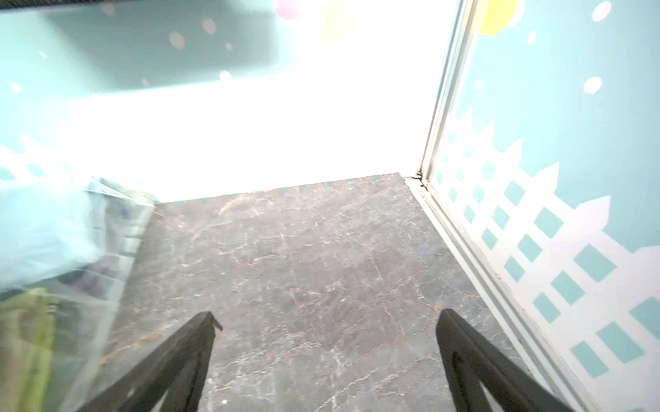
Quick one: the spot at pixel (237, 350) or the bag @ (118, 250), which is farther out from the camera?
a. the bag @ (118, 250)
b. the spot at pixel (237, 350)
a. the bag @ (118, 250)
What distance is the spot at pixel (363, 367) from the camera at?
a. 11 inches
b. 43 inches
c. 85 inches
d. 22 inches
a. 11 inches
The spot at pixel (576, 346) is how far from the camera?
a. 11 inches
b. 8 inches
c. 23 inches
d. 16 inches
a. 11 inches
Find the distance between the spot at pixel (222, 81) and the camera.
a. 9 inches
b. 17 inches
b. 17 inches
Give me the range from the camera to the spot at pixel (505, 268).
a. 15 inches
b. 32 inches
a. 15 inches
